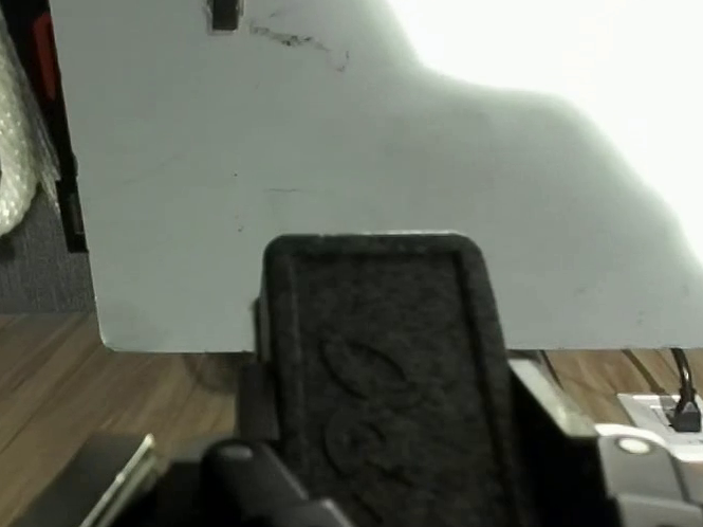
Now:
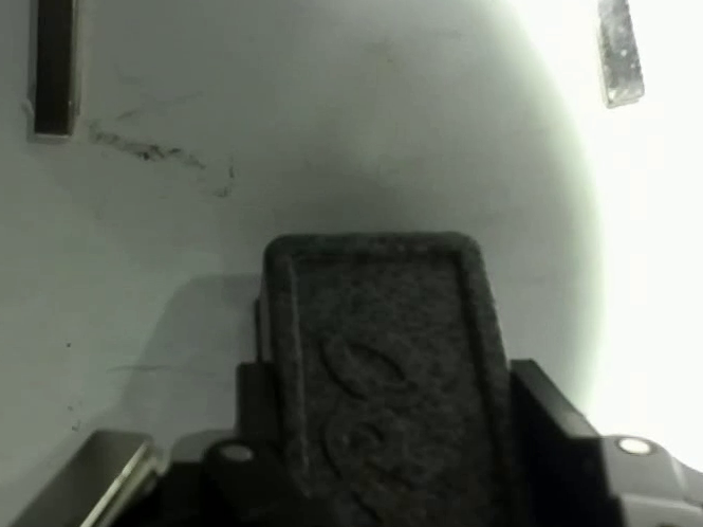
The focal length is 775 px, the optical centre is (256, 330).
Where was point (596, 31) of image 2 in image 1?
out of view
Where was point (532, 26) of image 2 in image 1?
out of view
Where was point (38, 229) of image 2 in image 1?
[214, 96]
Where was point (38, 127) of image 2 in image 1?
[215, 25]
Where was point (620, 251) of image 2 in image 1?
[622, 110]
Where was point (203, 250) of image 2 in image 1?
[327, 110]
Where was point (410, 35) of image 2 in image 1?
out of view
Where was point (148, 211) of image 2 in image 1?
[289, 83]
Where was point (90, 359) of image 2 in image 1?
[249, 186]
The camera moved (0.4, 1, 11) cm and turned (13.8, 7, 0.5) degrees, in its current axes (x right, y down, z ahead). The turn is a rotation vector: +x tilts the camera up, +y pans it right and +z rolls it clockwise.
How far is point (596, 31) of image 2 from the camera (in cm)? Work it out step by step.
In image 1: out of view, so can't triangulate
Estimated depth ≈ 19.6 cm
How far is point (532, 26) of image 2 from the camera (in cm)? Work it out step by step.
In image 1: out of view, so can't triangulate
Estimated depth ≈ 19.8 cm
